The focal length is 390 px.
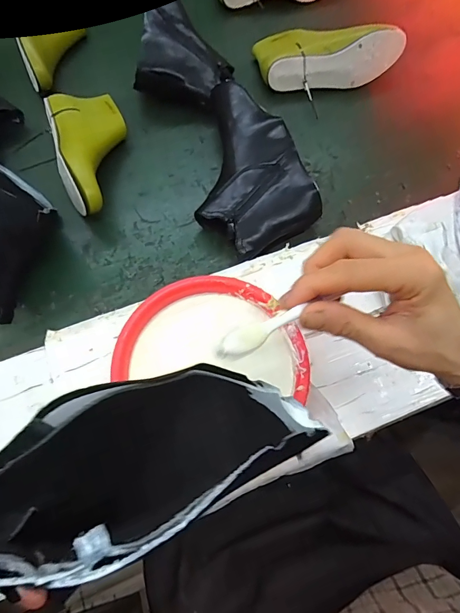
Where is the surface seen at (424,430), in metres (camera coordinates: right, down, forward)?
(0.372, 0.237, 0.747)

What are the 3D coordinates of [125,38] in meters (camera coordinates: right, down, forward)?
(-0.190, -0.485, 0.707)

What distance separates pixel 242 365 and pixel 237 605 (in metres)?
0.251

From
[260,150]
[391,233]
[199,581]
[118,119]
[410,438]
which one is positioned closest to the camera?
[199,581]

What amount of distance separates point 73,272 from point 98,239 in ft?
0.199

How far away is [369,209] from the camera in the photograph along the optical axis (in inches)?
22.77

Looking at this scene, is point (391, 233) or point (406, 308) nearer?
point (406, 308)

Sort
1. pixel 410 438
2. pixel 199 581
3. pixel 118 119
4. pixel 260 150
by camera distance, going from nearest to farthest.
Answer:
1. pixel 199 581
2. pixel 260 150
3. pixel 118 119
4. pixel 410 438

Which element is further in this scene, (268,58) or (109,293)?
(268,58)

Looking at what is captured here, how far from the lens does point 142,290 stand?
20.97 inches

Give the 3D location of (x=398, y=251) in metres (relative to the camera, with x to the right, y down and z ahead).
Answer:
(0.108, -0.035, 0.252)

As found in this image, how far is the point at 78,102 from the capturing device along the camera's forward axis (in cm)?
58.6

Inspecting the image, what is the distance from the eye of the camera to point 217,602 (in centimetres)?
41.2

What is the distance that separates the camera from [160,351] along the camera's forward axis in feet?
1.328

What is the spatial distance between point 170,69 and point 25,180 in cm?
28.3

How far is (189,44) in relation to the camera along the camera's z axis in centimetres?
61.8

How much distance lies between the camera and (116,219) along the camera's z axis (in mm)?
578

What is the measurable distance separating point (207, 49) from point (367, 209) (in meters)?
0.368

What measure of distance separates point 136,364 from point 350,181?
0.435 metres

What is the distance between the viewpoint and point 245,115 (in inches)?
22.46

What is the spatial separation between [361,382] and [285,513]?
18.1 centimetres

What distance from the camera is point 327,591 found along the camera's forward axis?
0.413 m
